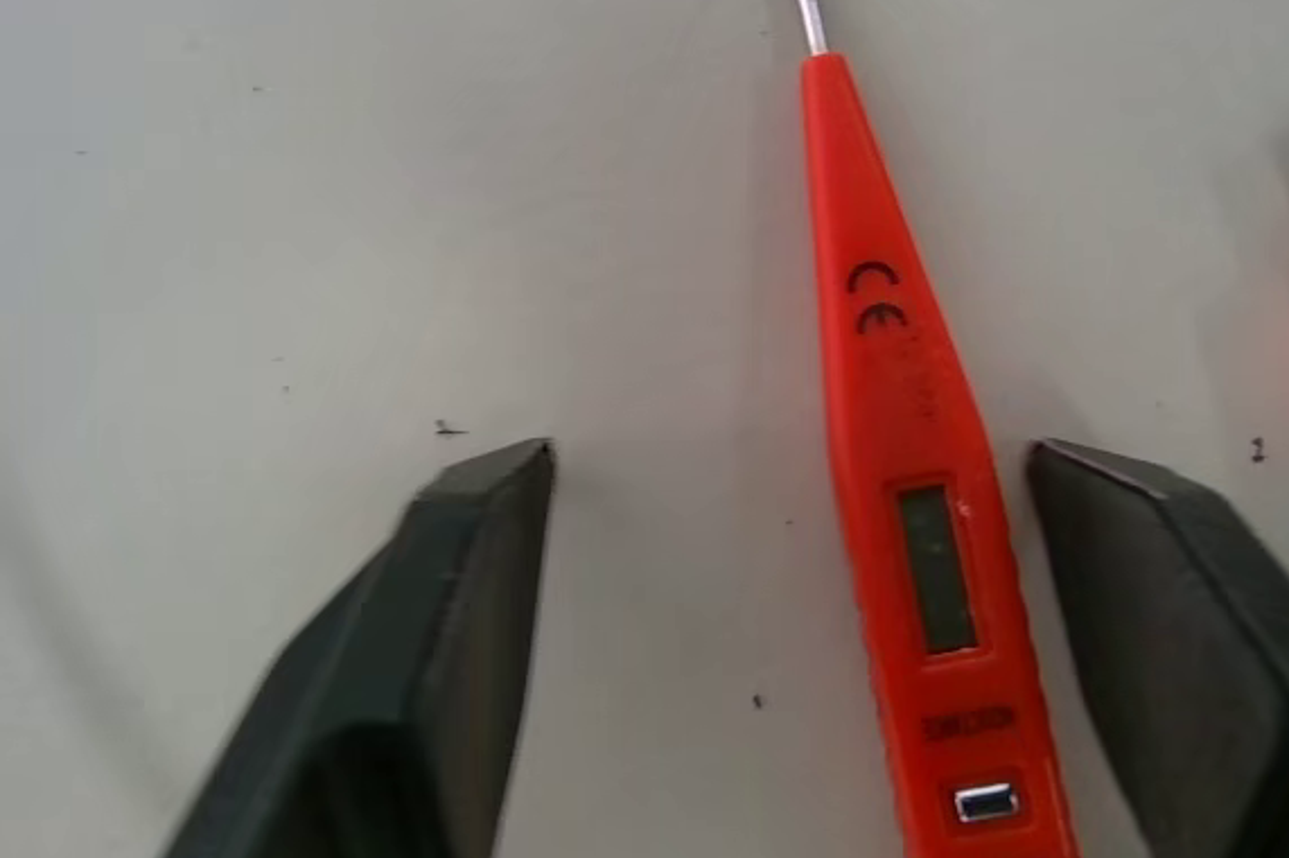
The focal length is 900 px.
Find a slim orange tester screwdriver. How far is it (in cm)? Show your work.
Pixel: (917, 536)
Endpoints: (831, 456), (981, 424)
Apparent size = √((981 − 831)² + (456 − 424)²) = 153 px
Actual size ≈ 1.6 cm
Depth = focal length × actual size / apparent size = 900 × 1.6 / 153 = 9.4 cm
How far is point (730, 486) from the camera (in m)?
0.102
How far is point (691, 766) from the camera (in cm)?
9.9
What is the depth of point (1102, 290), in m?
0.102
